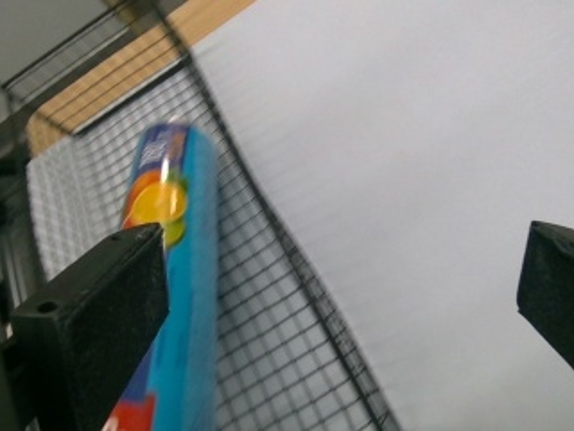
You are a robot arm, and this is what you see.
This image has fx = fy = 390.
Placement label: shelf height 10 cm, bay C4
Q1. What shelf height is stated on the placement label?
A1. 10 cm

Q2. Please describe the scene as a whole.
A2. A black wire mesh basket stands beside a plain white surface and holds a long blue package printed with pictures of fruit. Two dark gripper jaws enter from the left and right edges, and a strip of light wood is visible towards the top left. The image is somewhat blurred.

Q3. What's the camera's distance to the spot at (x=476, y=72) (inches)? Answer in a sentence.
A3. The spot at (x=476, y=72) is at a depth of 10.8 inches.

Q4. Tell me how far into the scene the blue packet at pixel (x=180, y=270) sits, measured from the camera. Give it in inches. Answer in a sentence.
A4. The z-distance from the camera to the blue packet at pixel (x=180, y=270) is 8.2 inches.

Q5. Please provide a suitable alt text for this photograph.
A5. A blue package with fruit artwork rests in a black wire basket, seen between the dark jaws of a gripper.

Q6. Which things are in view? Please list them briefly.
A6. Wire basket, blue package, gripper jaws, white surface, wooden surface

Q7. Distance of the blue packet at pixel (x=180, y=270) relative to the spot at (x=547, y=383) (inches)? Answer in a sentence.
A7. The blue packet at pixel (x=180, y=270) lies at a distance from the spot at (x=547, y=383) of about 8.0 inches.

